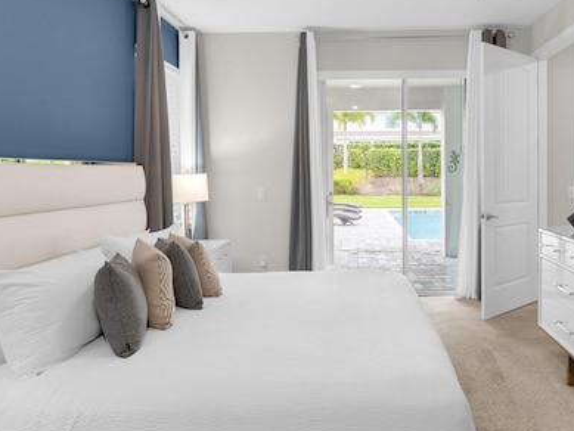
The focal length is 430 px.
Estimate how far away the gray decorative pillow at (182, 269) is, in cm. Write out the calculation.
Edges: (168, 239), (192, 309)
Physical span ≈ 38.3 cm
Span in pixels = √((192 − 168)² + (309 − 239)²) = 74 px
Depth = focal length × physical span / span in pixels = 430 × 38.3 / 74 = 222.6 cm
